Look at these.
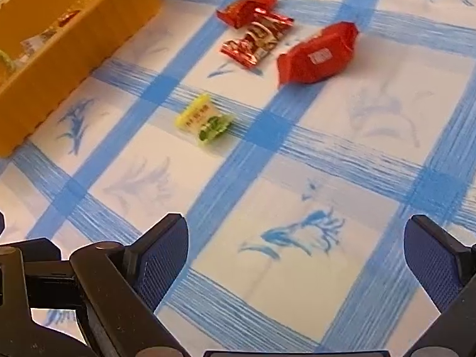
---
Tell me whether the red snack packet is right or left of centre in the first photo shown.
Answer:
right
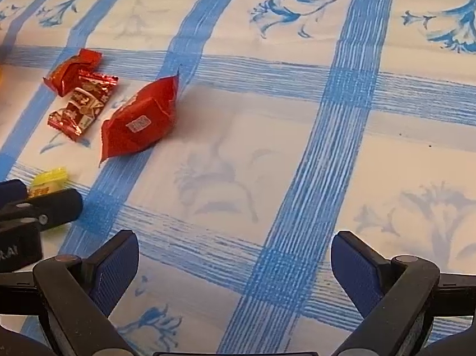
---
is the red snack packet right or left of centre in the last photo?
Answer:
left
